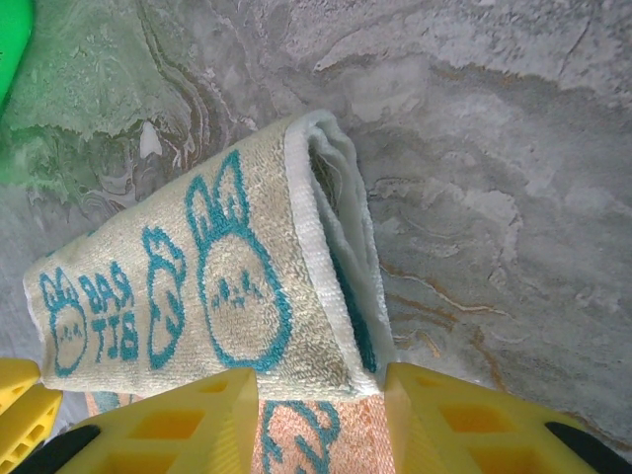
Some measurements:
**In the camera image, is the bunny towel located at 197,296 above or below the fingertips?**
above

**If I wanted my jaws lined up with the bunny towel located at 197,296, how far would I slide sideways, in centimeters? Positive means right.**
-4.4

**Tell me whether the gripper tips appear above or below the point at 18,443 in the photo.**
above

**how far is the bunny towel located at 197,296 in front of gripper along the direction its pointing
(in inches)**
1.9

